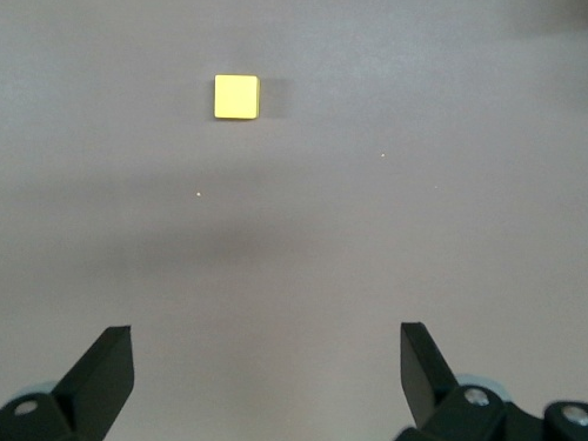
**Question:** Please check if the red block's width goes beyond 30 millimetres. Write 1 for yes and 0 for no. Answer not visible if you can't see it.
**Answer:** not visible

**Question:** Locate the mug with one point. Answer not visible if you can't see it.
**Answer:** not visible

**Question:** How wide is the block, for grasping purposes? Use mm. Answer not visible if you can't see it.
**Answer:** 57

